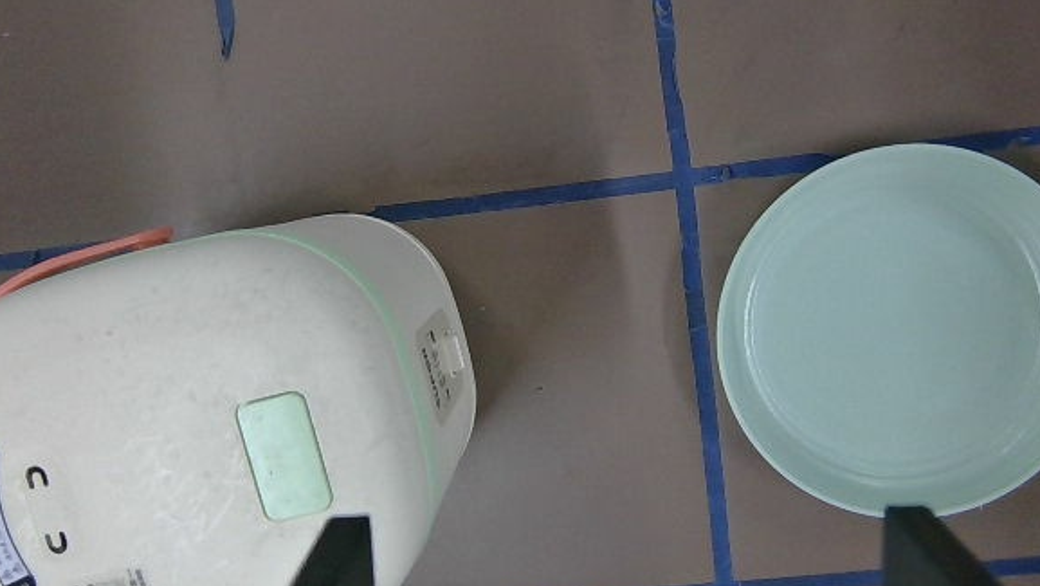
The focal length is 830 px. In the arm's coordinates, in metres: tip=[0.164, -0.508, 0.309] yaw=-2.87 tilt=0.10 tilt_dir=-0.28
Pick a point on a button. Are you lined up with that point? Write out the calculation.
Button: pixel (283, 457)
Spot straight below the gripper: (632, 305)
Gap right in the image: about -0.124 m
Gap up in the image: about -0.029 m
Image right, in the arm's axes = (cos(yaw), sin(yaw)) = (cos(-2.87), sin(-2.87)) = (-0.963, -0.268)
Image up, in the arm's axes = (-sin(yaw), cos(yaw)) = (0.268, -0.963)
Move = gap right * image right + gap up * image up = -0.124 * (-0.963, -0.268) + (-0.029) * (0.268, -0.963) = (0.112, 0.061) m
Goal = tip + move = (0.164, -0.508) + (0.112, 0.061) = (0.276, -0.447) m
Length of the move = sqrt(0.112^2 + 0.061^2) = 0.128 m
Lined up (within 0.02 m)? 0.128 >= 0.02, so no
